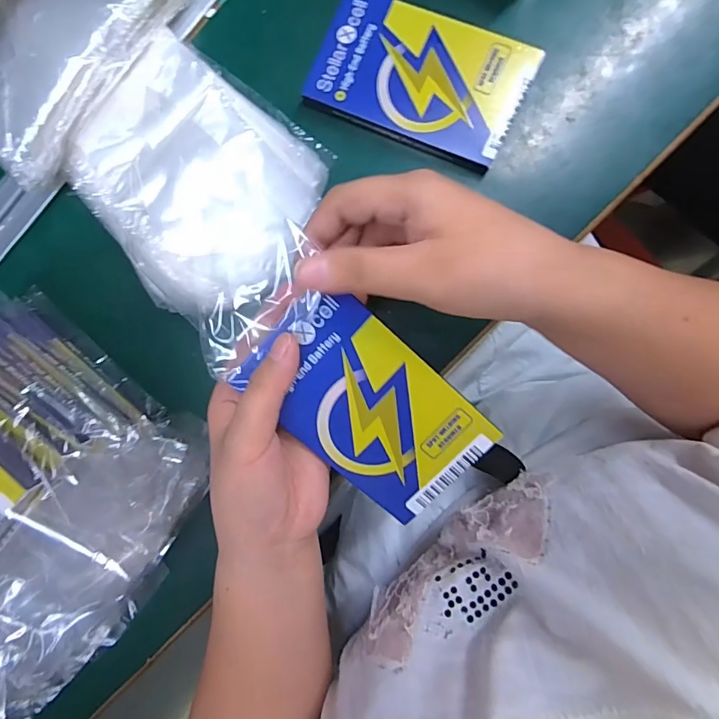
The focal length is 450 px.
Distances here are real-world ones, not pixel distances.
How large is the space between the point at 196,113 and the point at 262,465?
0.236 metres

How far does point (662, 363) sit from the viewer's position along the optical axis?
0.245m

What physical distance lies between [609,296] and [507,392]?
191 mm

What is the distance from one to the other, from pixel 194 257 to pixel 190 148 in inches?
2.88

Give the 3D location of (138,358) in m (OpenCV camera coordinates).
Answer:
(-0.168, -0.001, 0.325)

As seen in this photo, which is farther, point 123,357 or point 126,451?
point 123,357

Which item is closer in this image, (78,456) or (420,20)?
(78,456)

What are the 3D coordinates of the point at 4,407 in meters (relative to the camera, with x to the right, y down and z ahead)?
(-0.178, 0.024, 0.210)

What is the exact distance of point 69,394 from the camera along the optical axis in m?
0.254

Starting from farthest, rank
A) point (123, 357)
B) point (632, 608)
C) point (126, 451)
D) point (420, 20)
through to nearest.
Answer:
point (123, 357) > point (420, 20) > point (126, 451) > point (632, 608)

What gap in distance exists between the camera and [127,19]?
0.266m

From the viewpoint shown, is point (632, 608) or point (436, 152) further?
point (436, 152)

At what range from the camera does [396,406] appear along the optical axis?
244 mm

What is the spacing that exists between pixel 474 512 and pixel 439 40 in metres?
0.292

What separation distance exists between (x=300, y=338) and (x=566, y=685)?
0.601ft

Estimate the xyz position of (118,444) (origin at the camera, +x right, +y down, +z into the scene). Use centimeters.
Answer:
(-13.5, 4.7, 24.2)

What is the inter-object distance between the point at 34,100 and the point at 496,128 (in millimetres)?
295

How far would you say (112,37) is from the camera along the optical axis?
0.264 meters

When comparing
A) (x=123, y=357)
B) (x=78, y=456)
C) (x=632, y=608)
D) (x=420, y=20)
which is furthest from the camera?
(x=123, y=357)

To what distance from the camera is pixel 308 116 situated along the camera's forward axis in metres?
0.298

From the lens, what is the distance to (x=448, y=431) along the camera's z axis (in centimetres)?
25.3

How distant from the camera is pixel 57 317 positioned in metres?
0.310

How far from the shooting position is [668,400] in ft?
0.874
